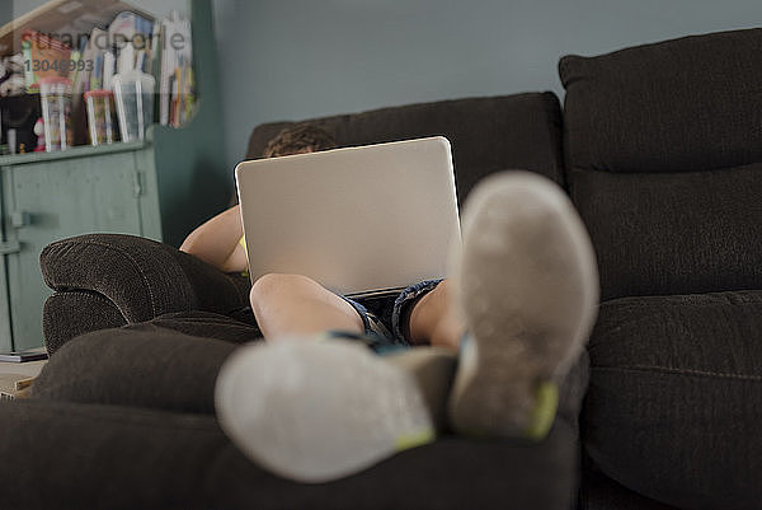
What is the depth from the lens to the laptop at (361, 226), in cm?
120.3
